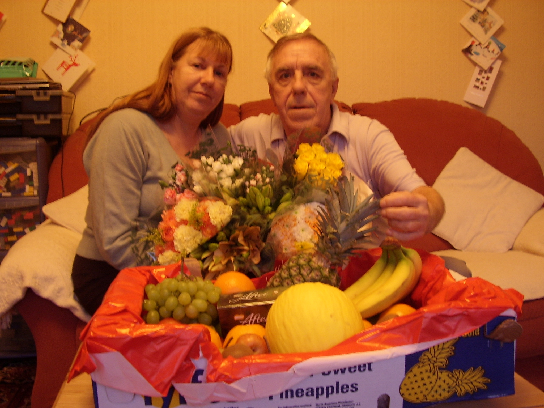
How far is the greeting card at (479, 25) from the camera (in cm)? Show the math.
Endpoints: (469, 10), (494, 33)
True size ≈ 14.5 cm
Size in pixels = √((494 - 469)² + (33 - 10)²) = 34 px
Focal length ≈ 470 px
Depth = focal length · true size / size in pixels = 470 · 14.5 / 34 = 200.4 cm
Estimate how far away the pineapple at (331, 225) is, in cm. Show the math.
Endpoints: (351, 175), (277, 286)
True size ≈ 25.5 cm
Size in pixels = √((351 - 277)² + (286 - 175)²) = 133 px
Depth = focal length · true size / size in pixels = 470 · 25.5 / 133 = 90.1 cm
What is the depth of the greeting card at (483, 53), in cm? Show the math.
Endpoints: (470, 39), (496, 59)
True size ≈ 14.0 cm
Size in pixels = √((496 - 470)² + (59 - 39)²) = 33 px
Depth = focal length · true size / size in pixels = 470 · 14.0 / 33 = 199.4 cm
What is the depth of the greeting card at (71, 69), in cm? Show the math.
Endpoints: (82, 51), (53, 80)
True size ≈ 16.3 cm
Size in pixels = √((82 - 53)² + (80 - 51)²) = 41 px
Depth = focal length · true size / size in pixels = 470 · 16.3 / 41 = 186.9 cm
